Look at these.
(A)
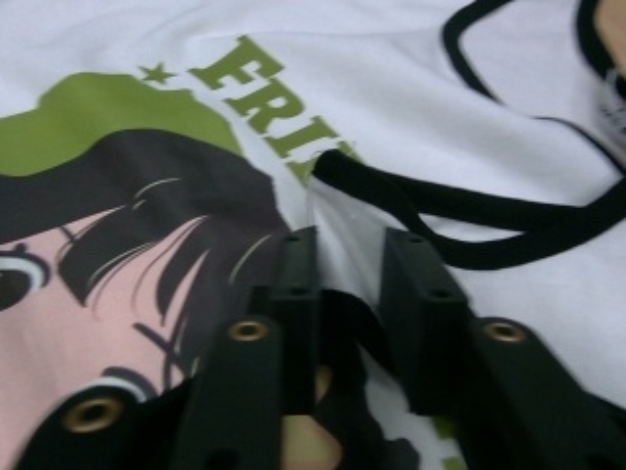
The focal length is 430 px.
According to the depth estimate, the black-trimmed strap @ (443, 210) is 4.6 inches from the camera.
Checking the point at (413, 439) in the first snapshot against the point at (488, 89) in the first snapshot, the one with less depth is the point at (413, 439) in the first snapshot.
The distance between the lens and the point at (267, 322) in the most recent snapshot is 2.7 inches.
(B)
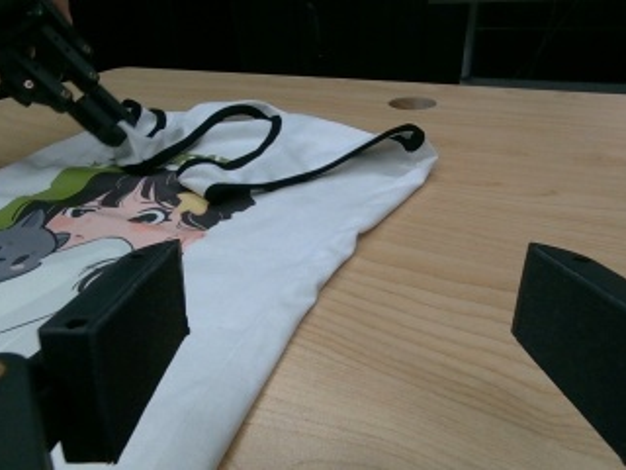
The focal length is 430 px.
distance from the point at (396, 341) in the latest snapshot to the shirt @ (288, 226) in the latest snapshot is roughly 4.0 inches
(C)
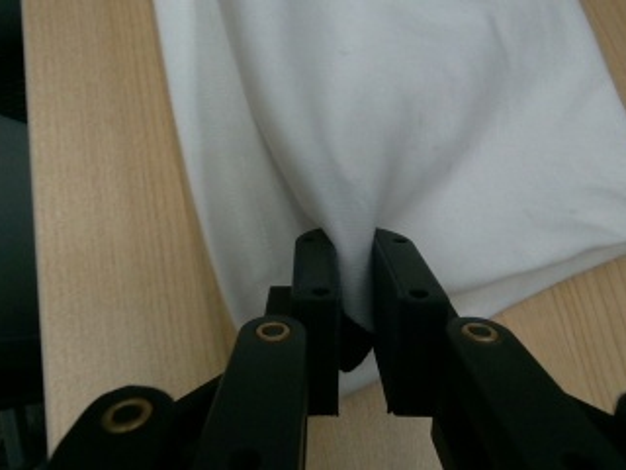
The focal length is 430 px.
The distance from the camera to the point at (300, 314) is 2.9 inches.
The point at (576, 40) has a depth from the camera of 7.8 inches.
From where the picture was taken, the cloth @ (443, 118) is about 6.3 inches away.
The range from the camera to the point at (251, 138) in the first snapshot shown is 5.6 inches.
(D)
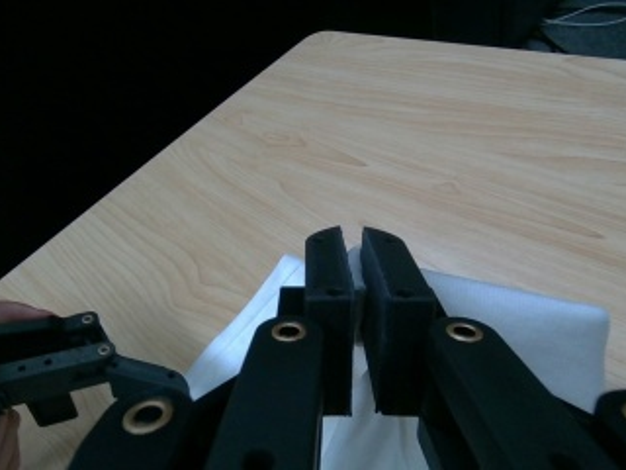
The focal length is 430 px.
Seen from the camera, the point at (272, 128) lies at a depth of 17.3 inches.
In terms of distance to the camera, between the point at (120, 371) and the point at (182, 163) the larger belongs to the point at (182, 163).
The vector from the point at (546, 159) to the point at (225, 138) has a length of 11.9 inches.
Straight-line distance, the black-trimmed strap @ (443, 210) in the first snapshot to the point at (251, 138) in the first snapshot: 2.7 inches.
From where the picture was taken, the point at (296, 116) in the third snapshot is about 4.7 inches away.
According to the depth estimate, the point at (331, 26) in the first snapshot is 7.2 inches from the camera.
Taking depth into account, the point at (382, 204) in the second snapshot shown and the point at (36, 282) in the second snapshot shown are 7.7 inches apart.
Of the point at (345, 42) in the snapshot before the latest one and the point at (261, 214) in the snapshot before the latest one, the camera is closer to the point at (261, 214) in the snapshot before the latest one.
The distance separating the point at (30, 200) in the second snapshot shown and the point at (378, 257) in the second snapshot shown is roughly 9.6 inches.
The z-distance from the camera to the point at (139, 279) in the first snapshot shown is 4.4 inches.
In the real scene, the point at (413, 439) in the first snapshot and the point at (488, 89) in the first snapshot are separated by 5.4 inches, point to point.
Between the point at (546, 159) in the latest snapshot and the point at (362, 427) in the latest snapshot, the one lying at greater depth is the point at (546, 159) in the latest snapshot.
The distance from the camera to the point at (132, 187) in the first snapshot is 5.0 inches.
